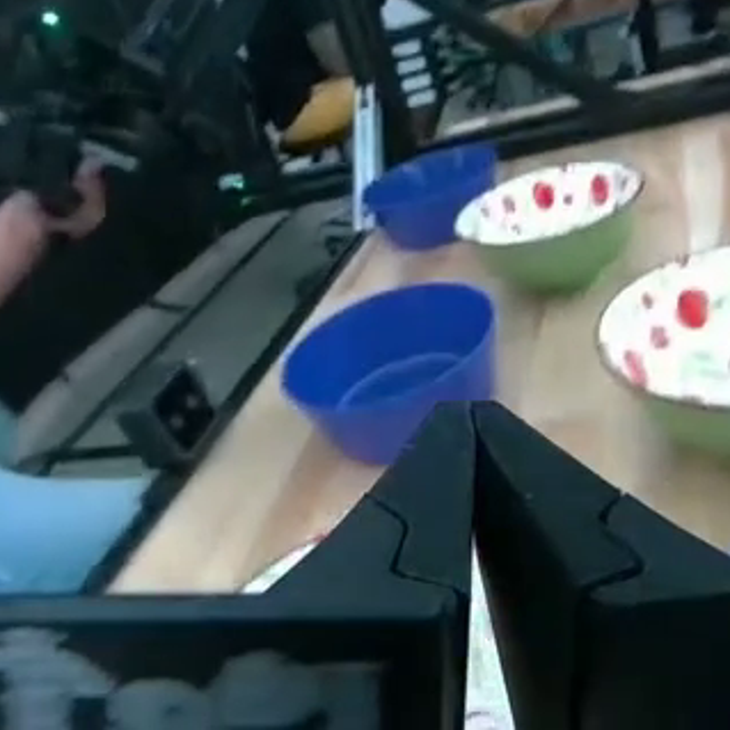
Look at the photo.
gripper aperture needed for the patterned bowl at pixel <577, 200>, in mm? I'd put it at 112 mm.
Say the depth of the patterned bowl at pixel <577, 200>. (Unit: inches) Its depth is about 20 in.
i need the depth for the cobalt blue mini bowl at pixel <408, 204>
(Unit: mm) Roughly 587 mm.
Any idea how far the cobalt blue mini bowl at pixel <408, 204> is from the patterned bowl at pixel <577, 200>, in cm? Somewhere around 14 cm.
